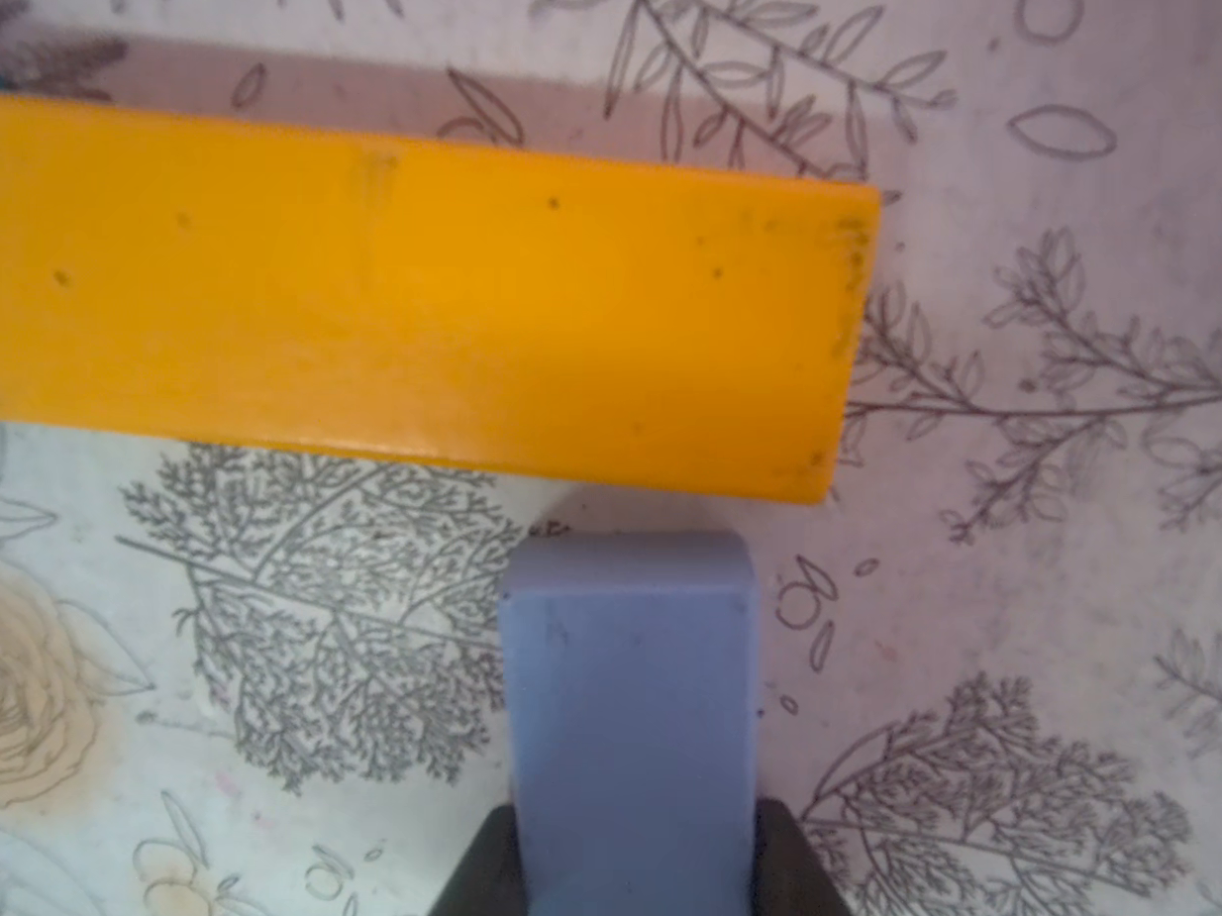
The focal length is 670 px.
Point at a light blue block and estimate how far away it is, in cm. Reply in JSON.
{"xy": [629, 615], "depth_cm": 7.5}
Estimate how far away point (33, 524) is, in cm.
8.8
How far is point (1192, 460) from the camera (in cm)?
8.1
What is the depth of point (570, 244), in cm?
6.3
